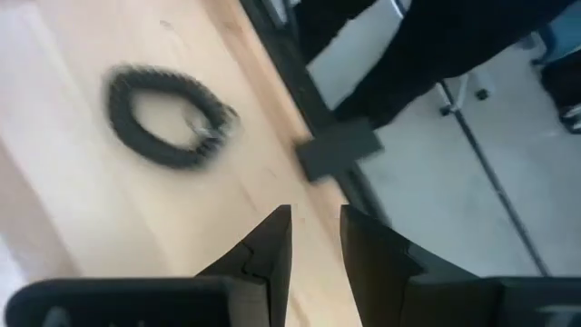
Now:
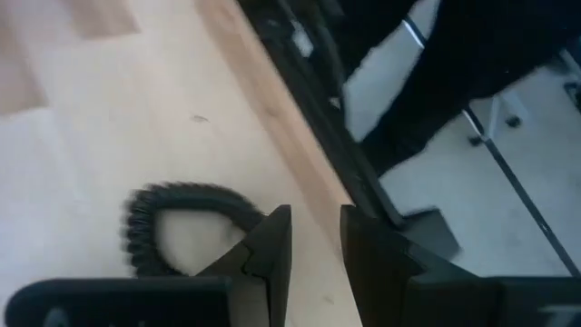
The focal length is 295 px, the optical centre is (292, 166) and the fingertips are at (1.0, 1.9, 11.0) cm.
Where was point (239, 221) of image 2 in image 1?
[201, 104]
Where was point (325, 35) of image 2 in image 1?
out of view
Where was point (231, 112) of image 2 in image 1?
[192, 21]
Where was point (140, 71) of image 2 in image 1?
out of view
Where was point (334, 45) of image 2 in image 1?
out of view
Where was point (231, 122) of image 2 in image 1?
[192, 29]
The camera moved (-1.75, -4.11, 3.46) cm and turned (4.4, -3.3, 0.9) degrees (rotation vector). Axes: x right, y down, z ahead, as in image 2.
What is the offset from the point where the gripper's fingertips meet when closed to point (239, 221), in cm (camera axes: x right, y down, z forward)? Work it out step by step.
In image 1: (201, 104)
Lens distortion: small
Without the rotation = (201, 104) rotated by (-4.4, 3.3, -0.9) degrees = (220, 129)
Shift in y = 129 - 221 = -92 px
Pixels from centre = 129 - 166 = -37 px
Depth = (focal length * move down - pixels from centre * move ahead) / shift = (295 * (-4.11) - (-37) * 3.46) / (-92) = (-1212.45 - (-128.02)) / (-92) = -1084.43 / (-92) = 11.8 cm
Right of the camera = (x - centre x) * depth / focal length = (239 - 292) * 11.8 / 295 = -2.1 cm
Down from the camera = (y - centre y) * depth / focal length = (221 - 166) * 11.8 / 295 = 2.2 cm
Offset = (right, down, depth) - fingertips = (-2.1, 2.2, 11.8) - (1.0, 1.9, 11.0) = (-3.1, 0.3, 0.8) cm
Would the fingertips close on that exact spot? maybe
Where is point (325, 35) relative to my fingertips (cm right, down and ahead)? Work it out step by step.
In image 1: out of view, so can't triangulate
Estimated depth ~ 13.6 cm
Right of the camera = (x - centre x) * depth / focal length = (325 - 292) * 13.6 / 295 = 1.5 cm
Down from the camera = (y - centre y) * depth / focal length = (35 - 166) * 13.6 / 295 = -6.0 cm
Offset = (right, down, depth) - fingertips = (1.5, -6.0, 13.6) - (1.0, 1.9, 11.0) = (0.5, -7.9, 2.6) cm
Would the fingertips close on that exact spot? no
